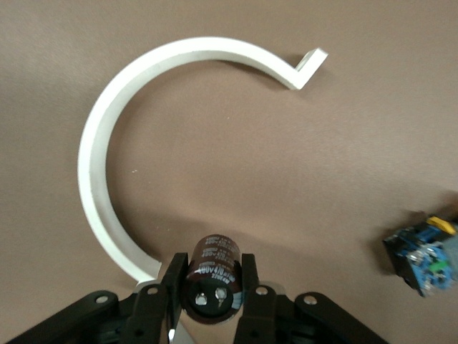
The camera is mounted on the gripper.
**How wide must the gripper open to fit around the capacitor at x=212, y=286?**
0.027 m

